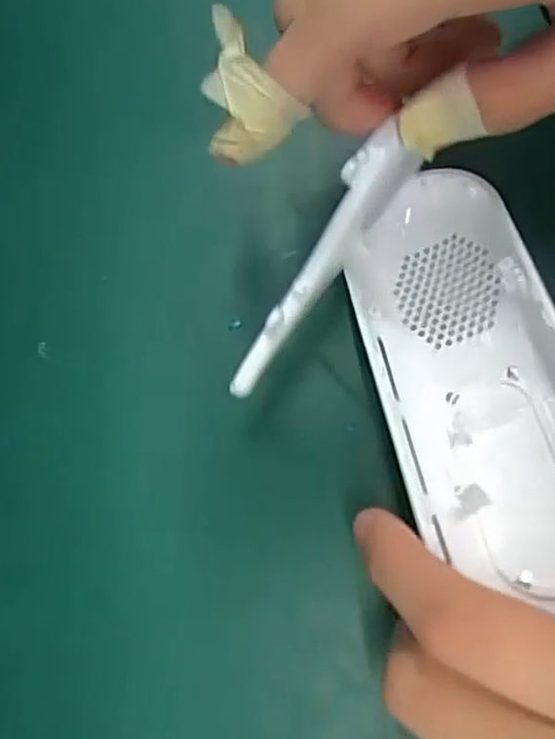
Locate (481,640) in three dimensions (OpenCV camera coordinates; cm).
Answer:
(4.2, 5.5, 15.4)

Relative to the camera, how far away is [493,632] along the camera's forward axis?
6.06 inches

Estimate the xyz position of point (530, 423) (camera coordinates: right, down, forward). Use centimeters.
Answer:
(7.0, 1.4, 20.1)

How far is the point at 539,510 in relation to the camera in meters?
0.194

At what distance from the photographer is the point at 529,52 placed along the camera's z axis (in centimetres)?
17.2

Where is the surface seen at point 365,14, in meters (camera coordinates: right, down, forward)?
(0.020, -0.079, 0.157)

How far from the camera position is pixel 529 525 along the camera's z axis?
0.194 meters

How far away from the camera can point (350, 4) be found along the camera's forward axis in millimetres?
157

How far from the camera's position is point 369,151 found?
190 mm

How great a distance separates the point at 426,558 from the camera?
0.562 ft

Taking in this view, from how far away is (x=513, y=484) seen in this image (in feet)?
0.653

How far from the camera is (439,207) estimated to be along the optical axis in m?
0.235
